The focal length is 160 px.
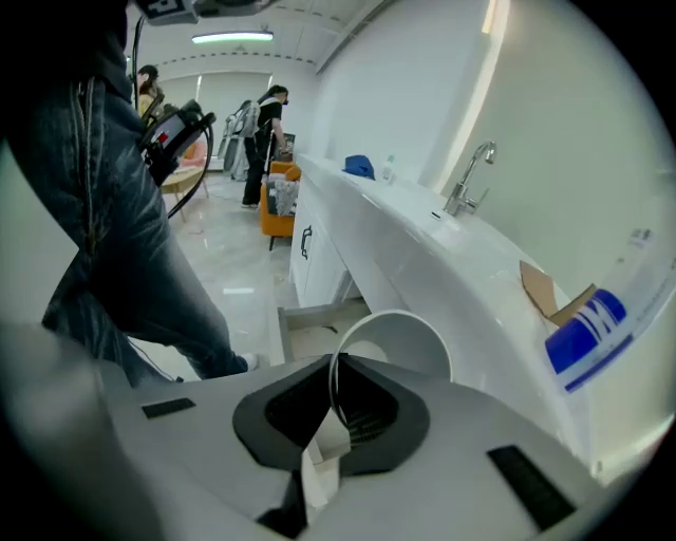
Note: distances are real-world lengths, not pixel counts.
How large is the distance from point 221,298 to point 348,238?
99.4 cm

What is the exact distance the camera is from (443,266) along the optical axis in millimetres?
92

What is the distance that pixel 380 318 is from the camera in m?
0.106

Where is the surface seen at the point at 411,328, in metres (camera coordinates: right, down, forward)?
(0.053, 0.038, 0.105)

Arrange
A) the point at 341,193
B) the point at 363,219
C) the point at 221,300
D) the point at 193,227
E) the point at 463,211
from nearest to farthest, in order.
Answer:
the point at 363,219 → the point at 341,193 → the point at 463,211 → the point at 221,300 → the point at 193,227

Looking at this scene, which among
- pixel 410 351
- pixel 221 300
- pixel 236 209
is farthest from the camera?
pixel 236 209

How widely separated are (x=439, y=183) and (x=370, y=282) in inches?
31.58

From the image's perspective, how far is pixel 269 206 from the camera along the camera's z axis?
3.475 ft

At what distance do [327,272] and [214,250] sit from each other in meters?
1.281

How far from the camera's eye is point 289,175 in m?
1.837

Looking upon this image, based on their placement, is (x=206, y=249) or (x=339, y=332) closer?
(x=339, y=332)

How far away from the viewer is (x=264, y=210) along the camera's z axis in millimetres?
1084

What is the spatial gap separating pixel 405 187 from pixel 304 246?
54.2cm

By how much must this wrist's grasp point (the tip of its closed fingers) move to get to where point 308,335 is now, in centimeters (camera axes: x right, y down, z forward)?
(-5.6, 7.5, 22.1)

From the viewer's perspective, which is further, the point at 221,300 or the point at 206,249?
the point at 206,249

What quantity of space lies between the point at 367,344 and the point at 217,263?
4.466ft

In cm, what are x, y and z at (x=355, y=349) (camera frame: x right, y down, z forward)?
(1.4, 5.9, 12.2)

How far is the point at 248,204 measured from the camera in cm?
183.7

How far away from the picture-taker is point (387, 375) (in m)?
0.071

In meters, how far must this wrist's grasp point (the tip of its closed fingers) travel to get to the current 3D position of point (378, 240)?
0.111

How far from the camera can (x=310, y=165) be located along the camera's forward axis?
405mm

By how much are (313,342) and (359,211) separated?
0.888 feet

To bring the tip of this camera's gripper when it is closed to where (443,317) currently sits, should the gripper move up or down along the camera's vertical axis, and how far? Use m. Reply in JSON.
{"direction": "up", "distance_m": 0.026}

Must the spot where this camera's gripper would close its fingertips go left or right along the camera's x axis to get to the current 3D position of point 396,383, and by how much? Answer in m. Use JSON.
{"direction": "right", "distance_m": 0.035}

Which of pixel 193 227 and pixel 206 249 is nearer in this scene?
pixel 206 249

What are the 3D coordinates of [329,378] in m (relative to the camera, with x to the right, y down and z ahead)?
(-0.006, 0.066, 0.092)

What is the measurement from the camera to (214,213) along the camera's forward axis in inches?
61.05
